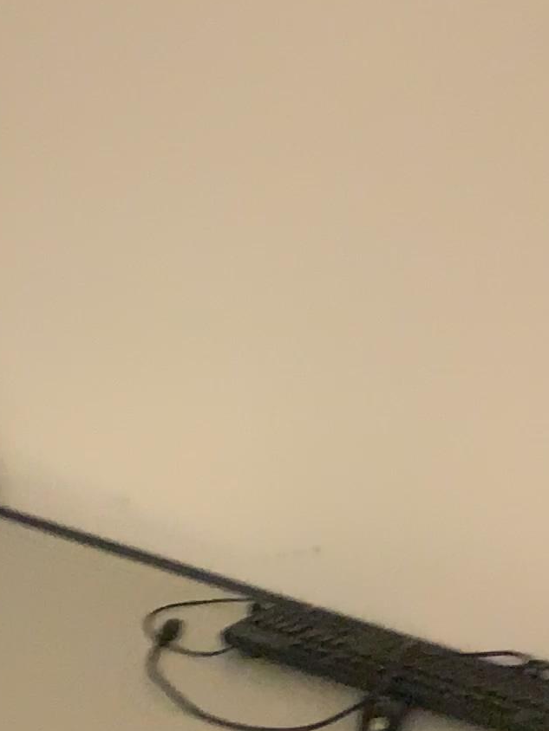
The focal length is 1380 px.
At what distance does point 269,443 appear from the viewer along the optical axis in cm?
213

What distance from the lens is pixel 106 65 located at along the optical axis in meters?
2.18

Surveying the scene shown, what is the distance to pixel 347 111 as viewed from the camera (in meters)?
1.98

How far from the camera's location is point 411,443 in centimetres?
200

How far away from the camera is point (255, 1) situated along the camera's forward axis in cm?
203

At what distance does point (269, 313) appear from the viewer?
210 cm

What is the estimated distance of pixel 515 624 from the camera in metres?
1.96

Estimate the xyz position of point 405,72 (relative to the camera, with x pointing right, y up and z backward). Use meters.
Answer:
(0.18, 0.40, -1.92)

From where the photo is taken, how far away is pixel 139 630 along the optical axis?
1.91 metres

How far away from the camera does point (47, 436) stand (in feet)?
7.77

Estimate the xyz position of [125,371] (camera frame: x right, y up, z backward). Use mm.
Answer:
(-244, -9, -2258)
